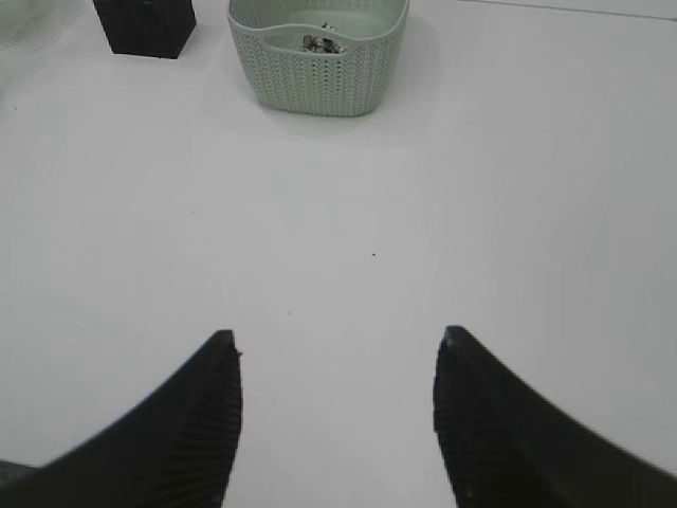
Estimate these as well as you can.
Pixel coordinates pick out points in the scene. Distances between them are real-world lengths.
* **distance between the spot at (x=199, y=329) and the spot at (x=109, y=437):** 294 mm
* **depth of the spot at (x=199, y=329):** 361 mm
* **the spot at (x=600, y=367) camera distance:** 344 mm
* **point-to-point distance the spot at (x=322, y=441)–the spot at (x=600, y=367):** 188 mm
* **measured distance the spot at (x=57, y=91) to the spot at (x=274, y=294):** 323 mm
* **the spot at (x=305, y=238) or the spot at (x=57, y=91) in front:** the spot at (x=305, y=238)
